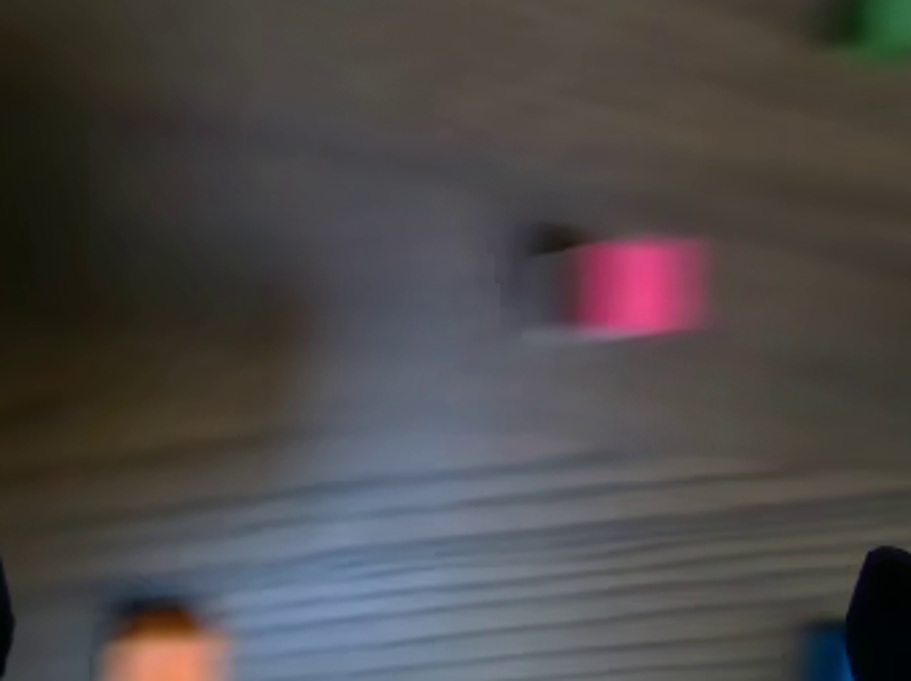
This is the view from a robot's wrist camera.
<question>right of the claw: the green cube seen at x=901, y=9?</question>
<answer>yep</answer>
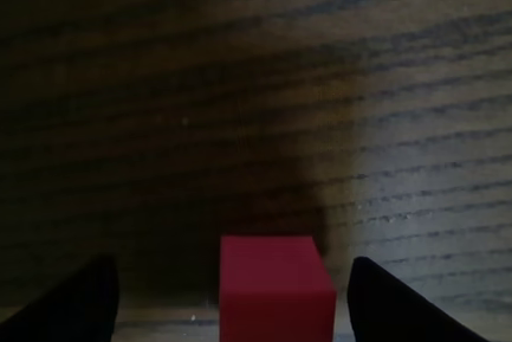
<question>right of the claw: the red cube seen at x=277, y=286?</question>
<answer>yep</answer>
